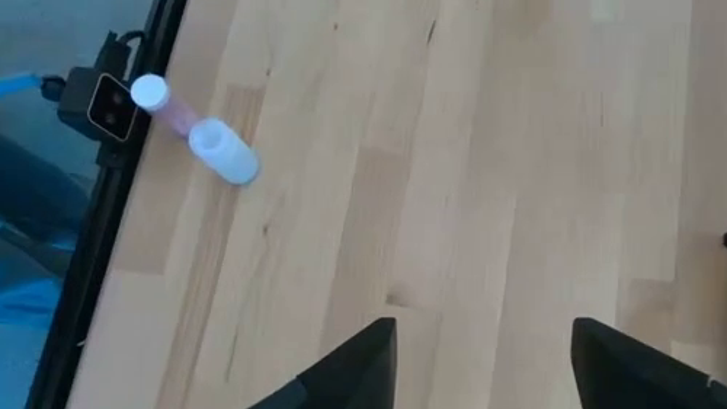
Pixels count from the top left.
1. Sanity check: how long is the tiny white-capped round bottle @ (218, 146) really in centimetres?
6.4
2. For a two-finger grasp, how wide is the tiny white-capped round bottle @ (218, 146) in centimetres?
3.1
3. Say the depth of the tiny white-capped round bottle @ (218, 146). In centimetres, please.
35.0
